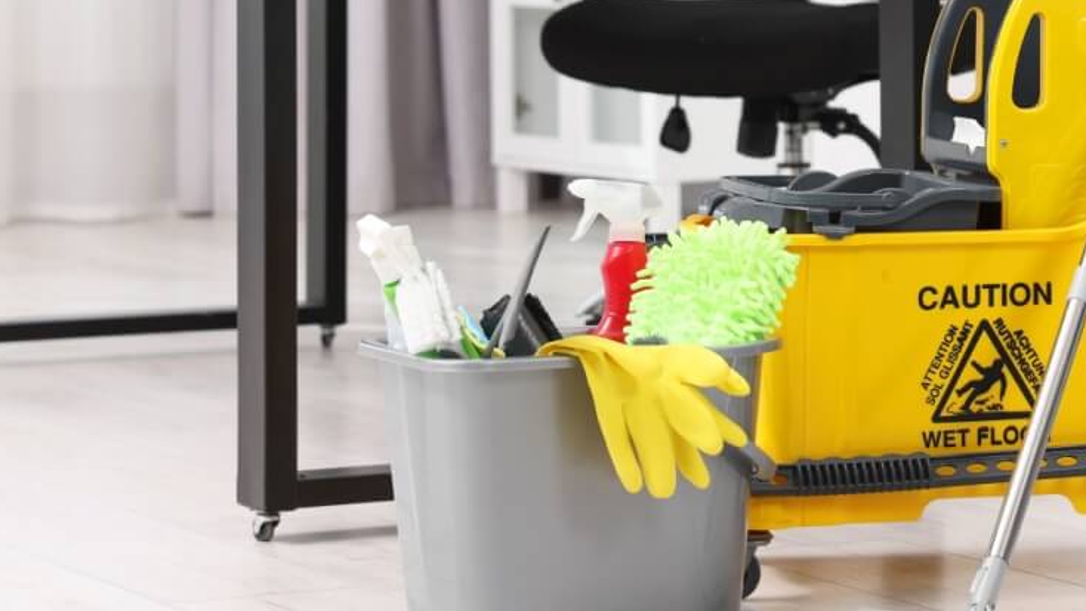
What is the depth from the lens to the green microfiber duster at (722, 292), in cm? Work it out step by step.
Opposite edges: (632, 286), (793, 285)
True span across the view ≈ 12.6 cm
Apparent span = sqrt((793 - 632)^2 + (286 - 285)^2) = 161 px
Focal length ≈ 2940 px
Depth = focal length * true span / apparent span = 2940 * 12.6 / 161 = 230.1 cm
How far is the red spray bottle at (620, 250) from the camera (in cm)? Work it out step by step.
Opposite edges: (612, 179), (600, 337)
True span across the view ≈ 12.8 cm
Apparent span = sqrt((612 - 600)^2 + (337 - 179)^2) = 158 px
Depth = focal length * true span / apparent span = 2940 * 12.8 / 158 = 238.2 cm
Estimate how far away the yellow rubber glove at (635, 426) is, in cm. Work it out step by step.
Opposite edges: (539, 354), (720, 354)
True span across the view ≈ 13.5 cm
Apparent span = 720 - 539 = 181 px
Depth = focal length * true span / apparent span = 2940 * 13.5 / 181 = 219.3 cm
